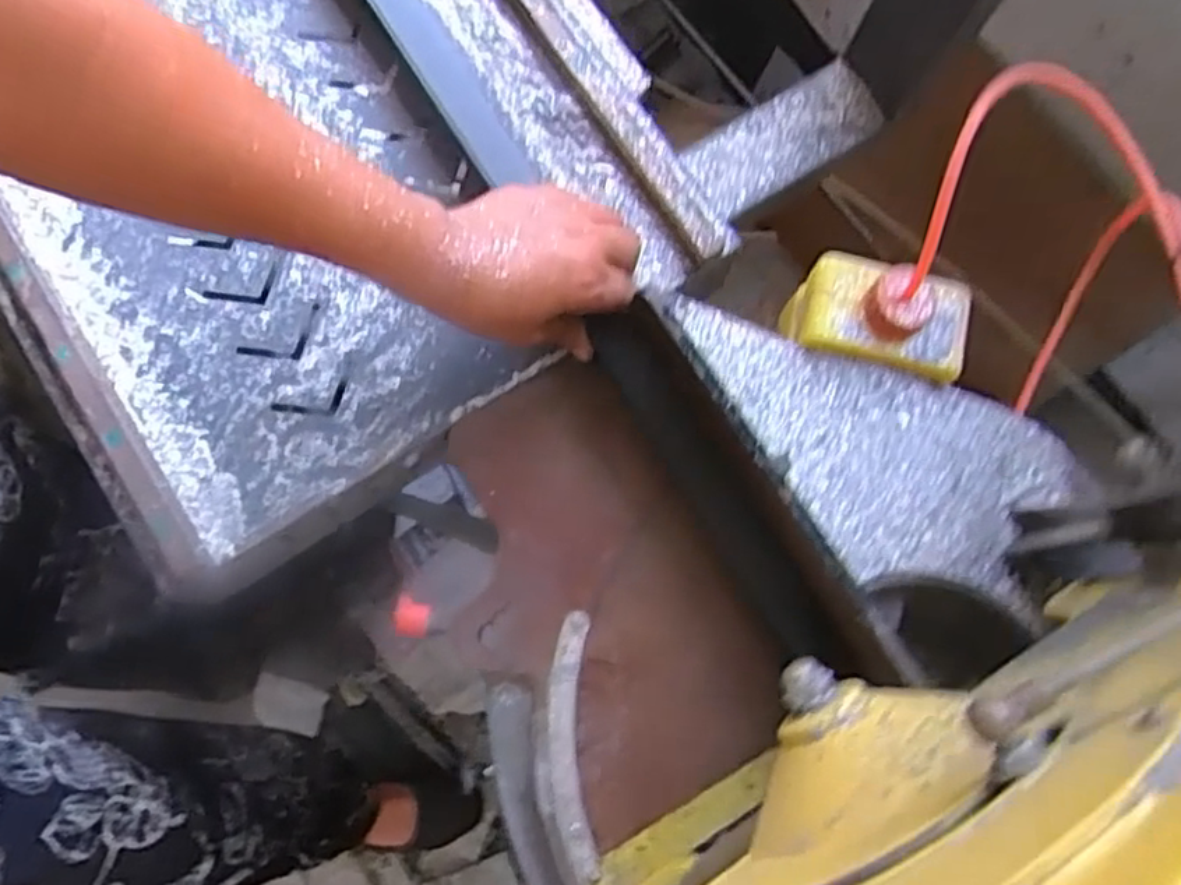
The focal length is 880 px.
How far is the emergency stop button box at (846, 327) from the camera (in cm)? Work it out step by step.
Edges: (785, 303), (965, 351)
True size: about 11.8 cm
Size in the image = sqrt((965 - 785)^2 + (351 - 303)^2) = 186 px
Depth = focal length * true size / size in the image = 880 * 11.8 / 186 = 55.8 cm
